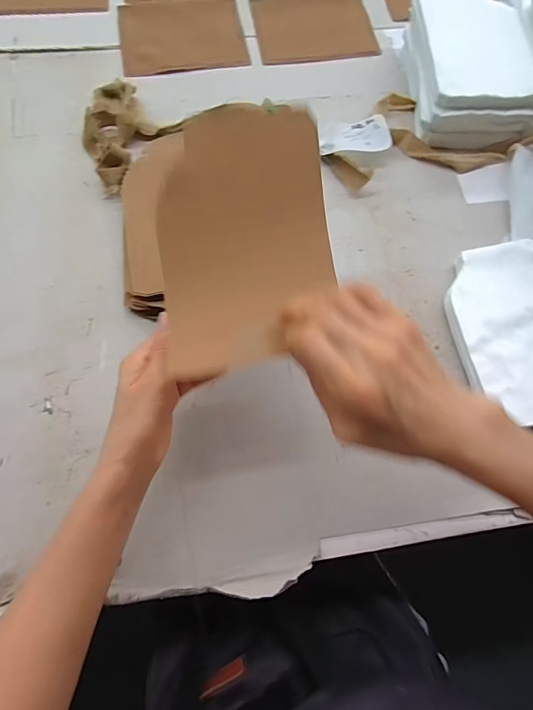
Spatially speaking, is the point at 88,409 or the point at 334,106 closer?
the point at 88,409

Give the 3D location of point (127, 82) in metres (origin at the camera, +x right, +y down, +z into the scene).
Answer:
(-0.187, -0.370, 0.508)

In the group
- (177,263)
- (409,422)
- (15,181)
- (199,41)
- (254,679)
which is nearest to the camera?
(409,422)

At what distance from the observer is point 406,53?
0.552 meters

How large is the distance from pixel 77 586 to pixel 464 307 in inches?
16.72

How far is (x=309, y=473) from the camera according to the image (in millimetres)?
364

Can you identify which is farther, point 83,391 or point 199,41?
point 199,41

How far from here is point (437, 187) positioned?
49.4cm

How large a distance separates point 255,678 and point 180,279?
400mm

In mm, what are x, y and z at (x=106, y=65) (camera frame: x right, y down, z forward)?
(-234, -427, 551)

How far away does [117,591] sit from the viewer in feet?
1.086

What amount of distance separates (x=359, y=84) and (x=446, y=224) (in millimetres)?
253

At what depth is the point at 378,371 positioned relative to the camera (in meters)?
0.213

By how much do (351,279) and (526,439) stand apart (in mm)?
261

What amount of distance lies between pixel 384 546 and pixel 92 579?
241 millimetres

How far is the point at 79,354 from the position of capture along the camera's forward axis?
407 mm

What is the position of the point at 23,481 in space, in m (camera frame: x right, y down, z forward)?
(-0.221, 0.114, 0.363)

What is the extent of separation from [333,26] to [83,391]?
2.089ft

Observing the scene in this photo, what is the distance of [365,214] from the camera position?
48.1 centimetres

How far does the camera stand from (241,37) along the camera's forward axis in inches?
22.79

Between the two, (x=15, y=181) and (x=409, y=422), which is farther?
(x=15, y=181)

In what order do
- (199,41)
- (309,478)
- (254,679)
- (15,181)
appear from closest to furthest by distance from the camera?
(309,478) < (254,679) < (15,181) < (199,41)

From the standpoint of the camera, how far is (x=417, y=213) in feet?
1.575
